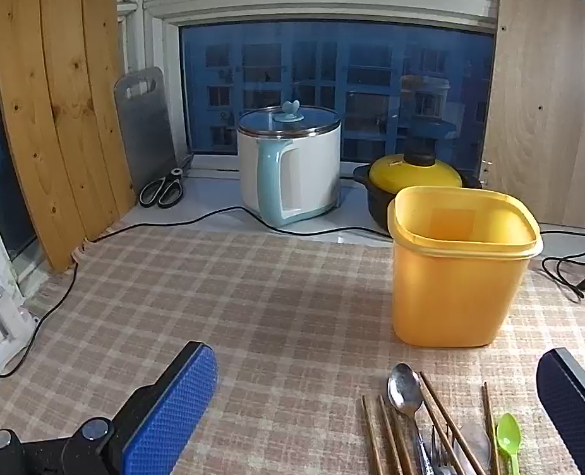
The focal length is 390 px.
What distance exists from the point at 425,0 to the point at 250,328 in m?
0.551

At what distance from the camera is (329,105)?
72.1cm

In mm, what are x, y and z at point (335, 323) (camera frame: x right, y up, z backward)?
(46, -96, -426)

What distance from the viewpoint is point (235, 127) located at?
0.796 meters

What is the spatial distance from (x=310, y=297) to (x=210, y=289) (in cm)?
12.8

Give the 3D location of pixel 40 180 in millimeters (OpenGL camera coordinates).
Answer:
(-370, 80, -473)

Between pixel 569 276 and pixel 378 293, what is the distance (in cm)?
29.1

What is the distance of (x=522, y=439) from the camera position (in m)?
0.271

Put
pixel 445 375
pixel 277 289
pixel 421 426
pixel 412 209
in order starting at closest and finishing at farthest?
1. pixel 421 426
2. pixel 445 375
3. pixel 412 209
4. pixel 277 289

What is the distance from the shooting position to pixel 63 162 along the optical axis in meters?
0.518

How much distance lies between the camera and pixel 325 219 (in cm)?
62.4

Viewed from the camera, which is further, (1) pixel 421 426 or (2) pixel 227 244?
(2) pixel 227 244

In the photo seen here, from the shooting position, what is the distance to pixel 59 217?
1.699ft

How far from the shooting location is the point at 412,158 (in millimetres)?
548

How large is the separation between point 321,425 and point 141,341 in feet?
0.741

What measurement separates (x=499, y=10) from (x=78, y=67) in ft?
2.175

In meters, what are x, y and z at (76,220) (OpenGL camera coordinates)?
(-0.351, 0.027, -0.556)

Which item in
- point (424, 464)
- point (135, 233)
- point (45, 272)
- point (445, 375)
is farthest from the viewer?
point (135, 233)

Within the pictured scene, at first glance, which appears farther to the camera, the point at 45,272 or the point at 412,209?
the point at 45,272

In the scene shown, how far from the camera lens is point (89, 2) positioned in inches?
18.95

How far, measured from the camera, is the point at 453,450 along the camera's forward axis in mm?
273

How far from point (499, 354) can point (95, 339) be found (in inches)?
18.28

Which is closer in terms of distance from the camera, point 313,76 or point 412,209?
point 412,209
